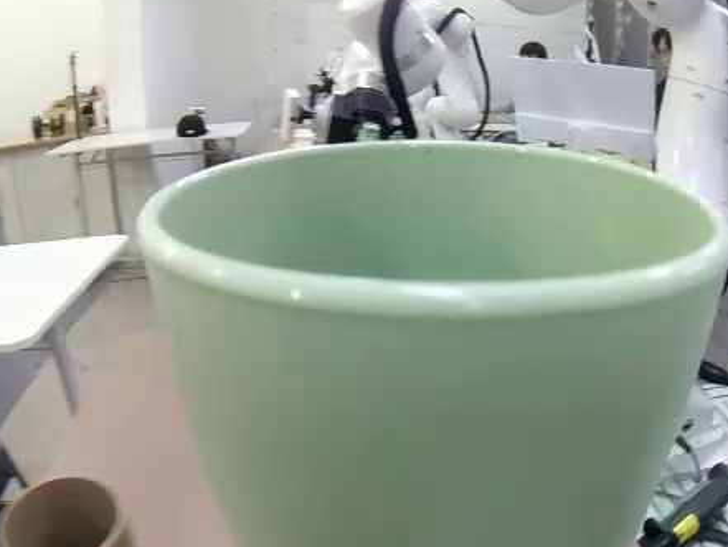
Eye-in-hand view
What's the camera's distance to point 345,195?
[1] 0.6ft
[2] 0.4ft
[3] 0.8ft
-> [2] 0.4ft
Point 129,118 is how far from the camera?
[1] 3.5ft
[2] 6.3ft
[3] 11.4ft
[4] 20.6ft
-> [3] 11.4ft
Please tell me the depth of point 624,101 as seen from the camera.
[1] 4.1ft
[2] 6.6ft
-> [2] 6.6ft
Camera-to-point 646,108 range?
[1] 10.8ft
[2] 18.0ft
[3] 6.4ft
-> [3] 6.4ft
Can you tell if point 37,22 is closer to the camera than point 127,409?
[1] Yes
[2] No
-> [2] No
